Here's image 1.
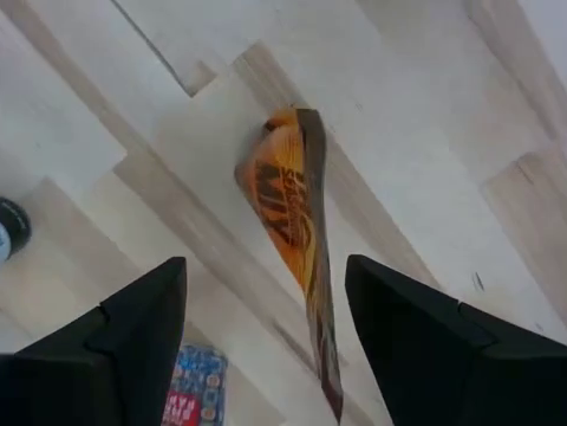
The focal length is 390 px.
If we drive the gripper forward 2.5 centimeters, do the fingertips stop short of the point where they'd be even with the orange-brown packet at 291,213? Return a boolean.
true
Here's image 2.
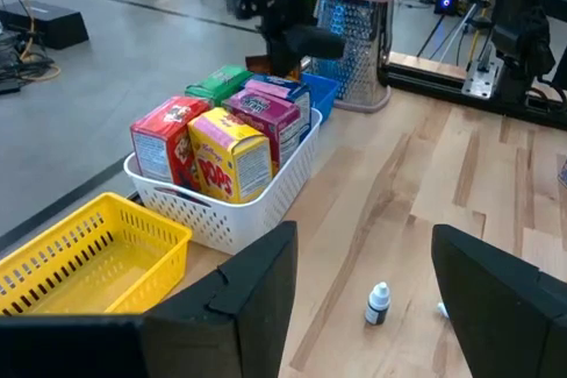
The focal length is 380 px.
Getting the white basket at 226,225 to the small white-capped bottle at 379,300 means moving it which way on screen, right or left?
right
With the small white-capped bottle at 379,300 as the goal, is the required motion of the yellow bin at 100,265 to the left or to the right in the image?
right
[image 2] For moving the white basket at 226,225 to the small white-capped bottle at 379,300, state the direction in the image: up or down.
down
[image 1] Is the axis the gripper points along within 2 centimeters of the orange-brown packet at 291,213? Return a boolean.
true
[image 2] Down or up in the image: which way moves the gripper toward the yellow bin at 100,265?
down
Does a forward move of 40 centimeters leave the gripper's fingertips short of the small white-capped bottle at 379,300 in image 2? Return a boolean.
false
